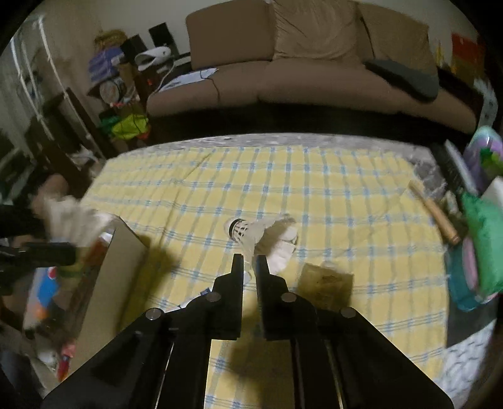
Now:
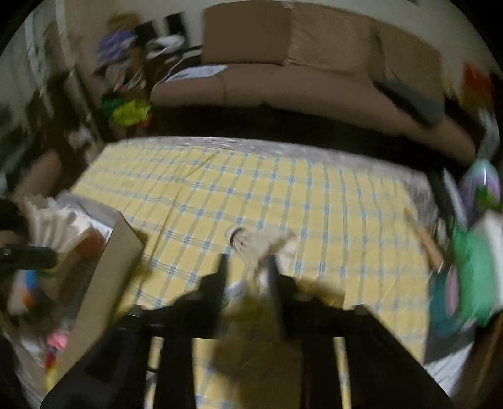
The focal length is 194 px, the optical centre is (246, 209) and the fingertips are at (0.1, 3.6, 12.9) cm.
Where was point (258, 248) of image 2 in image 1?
[254, 236]
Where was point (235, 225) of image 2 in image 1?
[234, 217]
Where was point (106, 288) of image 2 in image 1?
[111, 292]
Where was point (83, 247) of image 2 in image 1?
[89, 256]
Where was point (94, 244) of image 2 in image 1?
[99, 252]
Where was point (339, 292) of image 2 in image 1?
[347, 277]
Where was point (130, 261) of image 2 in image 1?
[135, 265]
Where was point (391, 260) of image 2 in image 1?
[401, 237]
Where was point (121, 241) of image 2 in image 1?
[124, 246]
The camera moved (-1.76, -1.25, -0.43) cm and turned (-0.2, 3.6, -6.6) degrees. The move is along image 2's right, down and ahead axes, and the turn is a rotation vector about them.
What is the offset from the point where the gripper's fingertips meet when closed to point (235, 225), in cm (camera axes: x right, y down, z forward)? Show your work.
Match in image 1: (234, 217)
Lens distortion: small
Corrected for the turn = (234, 217) rotated by (0.2, -3.6, 6.6) degrees = (221, 214)
Shift in x = 221 - 235 = -14 px
Pixels from centre = 221 - 246 = -25 px
Depth = (focal length * move right - pixels from centre * move ahead) / shift = (194 * (-1.76) - (-25) * (-0.43)) / (-14) = (-341.44 - 10.75) / (-14) = -352.19 / (-14) = 25.2 cm
Right of the camera = (x - centre x) * depth / focal length = (235 - 246) * 25.2 / 194 = -1.4 cm
Down from the camera = (y - centre y) * depth / focal length = (225 - 209) * 25.2 / 194 = 2.1 cm
From the fingertips = (right, down, depth) - fingertips = (-1.4, 2.1, 25.2) - (0.1, 3.6, 12.9) = (-1.5, -1.5, 12.3) cm
If I closed now, would that point be between the fingertips? no
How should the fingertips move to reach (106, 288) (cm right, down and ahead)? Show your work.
Match in image 1: (111, 292)
Lens distortion: too large to triangulate
Depth ≈ 16.2 cm
Right of the camera ≈ -15.9 cm
Down from the camera ≈ 8.9 cm
From the fingertips = (right, down, depth) - fingertips = (-15.9, 8.9, 16.2) - (0.1, 3.6, 12.9) = (-16.0, 5.3, 3.3) cm
If I closed now, would that point be between the fingertips? no
